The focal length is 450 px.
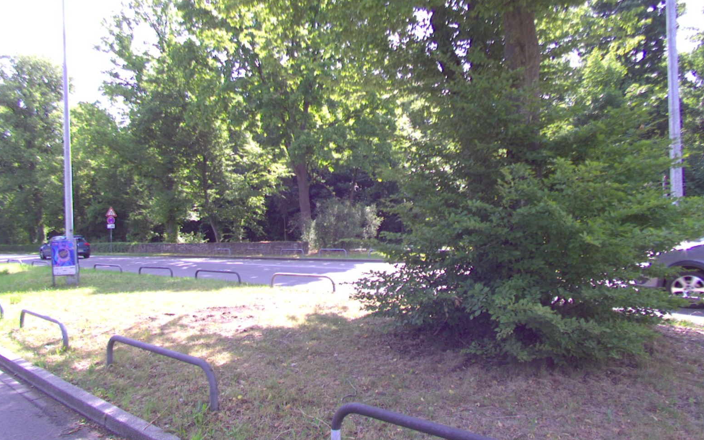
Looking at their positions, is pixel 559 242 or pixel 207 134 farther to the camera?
pixel 207 134

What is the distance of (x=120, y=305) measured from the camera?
8.08 m

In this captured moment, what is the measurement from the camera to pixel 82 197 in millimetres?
43453

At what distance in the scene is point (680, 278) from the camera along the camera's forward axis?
4.72m

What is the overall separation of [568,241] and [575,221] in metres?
0.26

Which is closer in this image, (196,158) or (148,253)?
(196,158)

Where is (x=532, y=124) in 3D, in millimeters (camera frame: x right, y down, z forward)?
(1721, -889, 4492)

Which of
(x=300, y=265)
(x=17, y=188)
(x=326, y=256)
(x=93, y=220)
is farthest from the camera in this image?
(x=17, y=188)

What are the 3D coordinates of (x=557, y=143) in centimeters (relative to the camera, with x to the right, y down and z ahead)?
(211, -76, 483)

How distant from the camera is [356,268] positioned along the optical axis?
16532 millimetres

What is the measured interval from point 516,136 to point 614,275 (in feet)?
5.23

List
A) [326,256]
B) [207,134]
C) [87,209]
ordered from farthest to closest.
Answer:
[87,209], [207,134], [326,256]

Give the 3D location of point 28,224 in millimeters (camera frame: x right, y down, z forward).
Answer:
(-36657, 535, 49346)

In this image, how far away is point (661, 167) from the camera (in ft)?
14.4

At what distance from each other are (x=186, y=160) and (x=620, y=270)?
2932 cm

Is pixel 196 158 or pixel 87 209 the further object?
pixel 87 209

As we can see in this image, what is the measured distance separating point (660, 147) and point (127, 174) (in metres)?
41.6

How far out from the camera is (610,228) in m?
3.58

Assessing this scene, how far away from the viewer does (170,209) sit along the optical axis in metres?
36.3

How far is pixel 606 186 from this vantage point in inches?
147

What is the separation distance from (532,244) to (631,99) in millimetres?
1804

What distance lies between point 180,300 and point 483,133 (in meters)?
6.33

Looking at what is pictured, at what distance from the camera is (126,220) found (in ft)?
125
